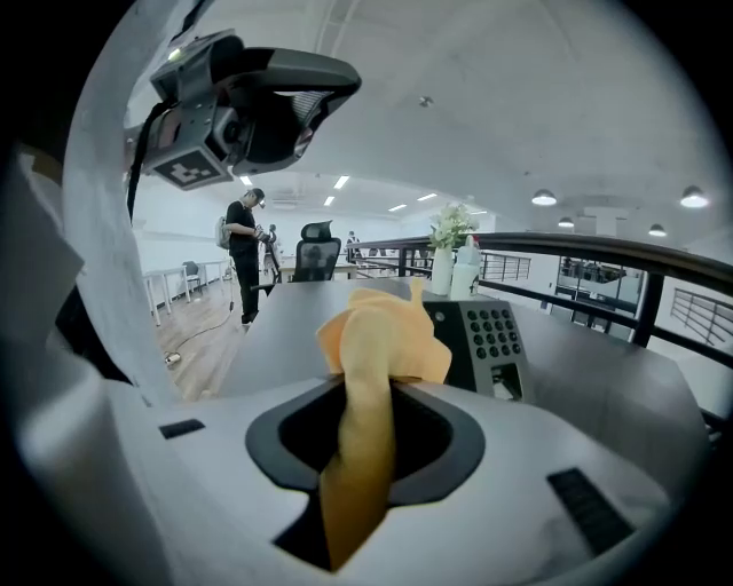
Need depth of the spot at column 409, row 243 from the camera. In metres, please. 1.241 m
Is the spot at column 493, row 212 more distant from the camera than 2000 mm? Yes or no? Yes
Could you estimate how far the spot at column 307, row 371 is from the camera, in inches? 8.6 in
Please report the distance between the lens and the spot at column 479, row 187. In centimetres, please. 325.2 cm
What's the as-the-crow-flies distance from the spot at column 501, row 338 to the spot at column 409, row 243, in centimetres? 118.8 cm
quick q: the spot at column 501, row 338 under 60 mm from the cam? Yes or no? No
